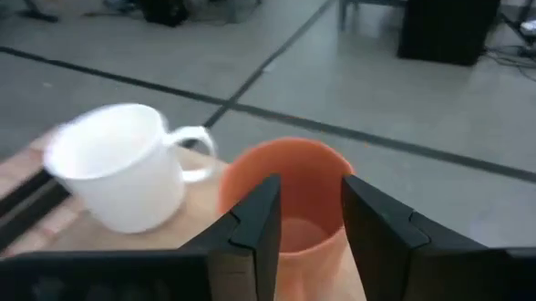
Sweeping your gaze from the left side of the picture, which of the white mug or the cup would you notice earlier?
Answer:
the white mug
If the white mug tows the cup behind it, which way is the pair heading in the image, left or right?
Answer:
left
